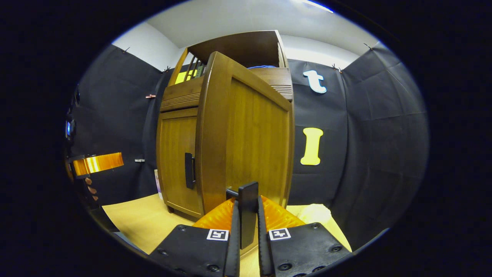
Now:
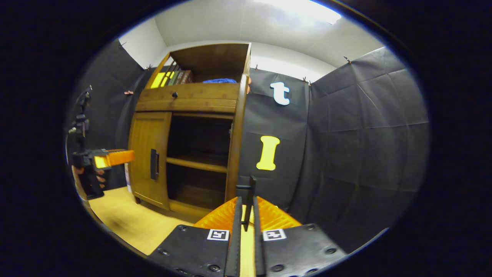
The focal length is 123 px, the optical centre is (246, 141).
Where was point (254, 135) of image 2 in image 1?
[296, 127]
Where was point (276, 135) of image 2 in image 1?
[319, 126]
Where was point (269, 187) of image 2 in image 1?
[313, 183]
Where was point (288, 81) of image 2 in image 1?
[320, 69]
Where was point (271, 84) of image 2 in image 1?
[304, 73]
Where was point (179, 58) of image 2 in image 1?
[199, 53]
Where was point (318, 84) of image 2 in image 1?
[349, 70]
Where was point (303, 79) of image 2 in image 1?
[333, 66]
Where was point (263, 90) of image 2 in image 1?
[297, 79]
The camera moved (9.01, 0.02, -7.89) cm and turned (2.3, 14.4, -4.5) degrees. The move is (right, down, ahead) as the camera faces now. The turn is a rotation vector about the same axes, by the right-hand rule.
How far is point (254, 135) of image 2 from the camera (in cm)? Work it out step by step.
In image 1: (296, 127)
Lens distortion: small
Corrected for the turn = (296, 127) rotated by (-2.3, -14.4, 4.5) degrees = (263, 135)
Shift in x = 263 - 254 = 9 px, too small to triangulate
Depth by eye ≈ 103.6 cm
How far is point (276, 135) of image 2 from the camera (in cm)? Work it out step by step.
In image 1: (319, 126)
Lens distortion: too large to triangulate
Depth by eye ≈ 104.9 cm
